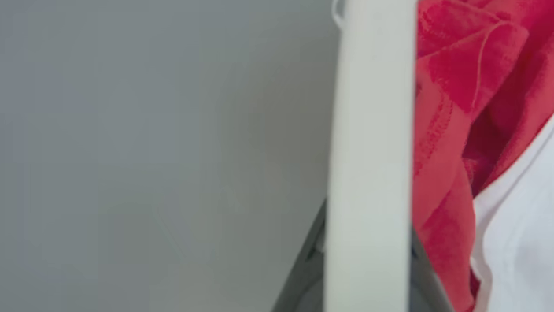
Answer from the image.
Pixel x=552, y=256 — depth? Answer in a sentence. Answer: Pixel x=552, y=256 has a depth from the camera of 4.8 inches.
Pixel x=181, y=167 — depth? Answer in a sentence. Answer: Pixel x=181, y=167 has a depth from the camera of 8.5 inches.
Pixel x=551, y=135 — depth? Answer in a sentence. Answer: Pixel x=551, y=135 has a depth from the camera of 4.4 inches.
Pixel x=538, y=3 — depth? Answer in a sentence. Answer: Pixel x=538, y=3 has a depth from the camera of 4.8 inches.
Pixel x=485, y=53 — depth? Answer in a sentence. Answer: Pixel x=485, y=53 has a depth from the camera of 4.6 inches.
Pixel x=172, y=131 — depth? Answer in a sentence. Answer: Pixel x=172, y=131 has a depth from the camera of 8.5 inches.
